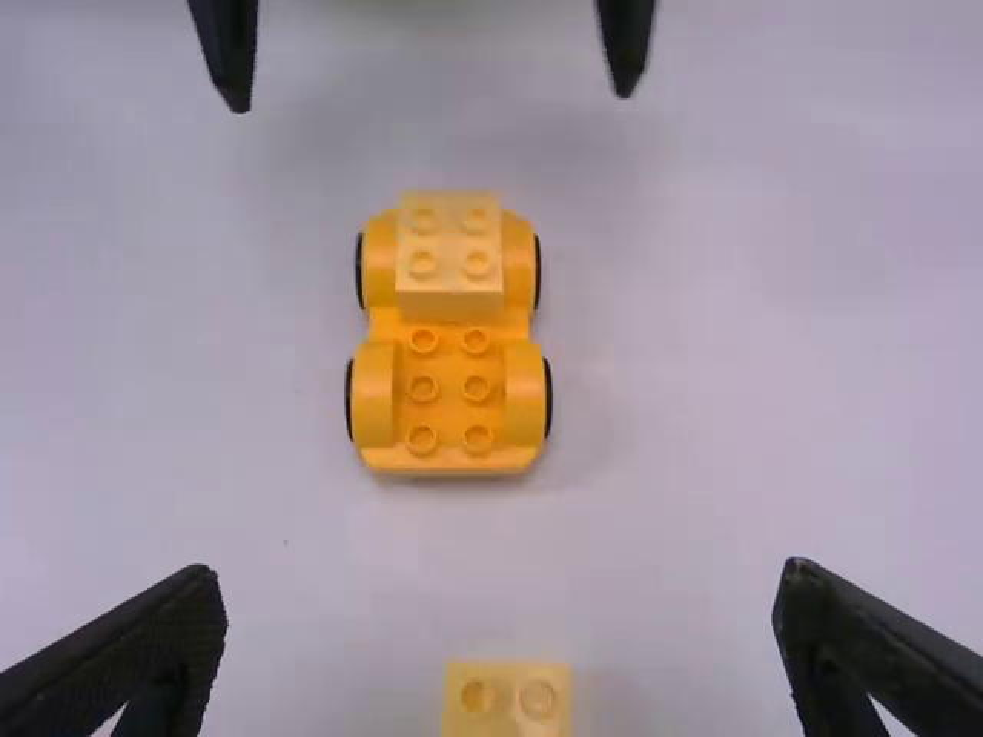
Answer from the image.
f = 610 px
Gripper's leading side when heading for the black wheel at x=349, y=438, camera view: left or right?
Left
Treating the picture as a map oriented with south at the top, which is further south: the yellow block at x=493, y=699 or the black wheel?
The black wheel
